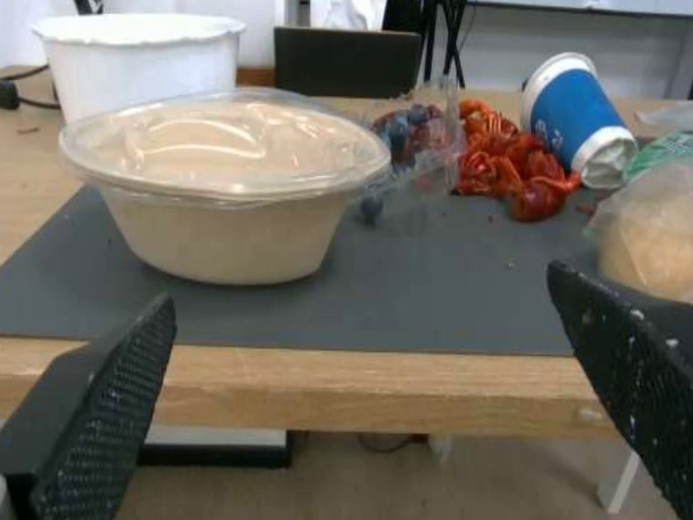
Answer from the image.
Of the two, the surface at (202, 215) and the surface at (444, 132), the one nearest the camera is the surface at (202, 215).
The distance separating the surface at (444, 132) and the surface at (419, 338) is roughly 21.3 centimetres.
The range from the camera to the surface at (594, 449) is 130.6 centimetres.
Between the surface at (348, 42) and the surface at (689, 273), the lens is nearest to the surface at (689, 273).
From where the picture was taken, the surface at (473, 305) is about 29.5 centimetres away.
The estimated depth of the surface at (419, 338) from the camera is 26.6 centimetres.
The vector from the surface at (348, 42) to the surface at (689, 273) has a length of 53.1 centimetres.
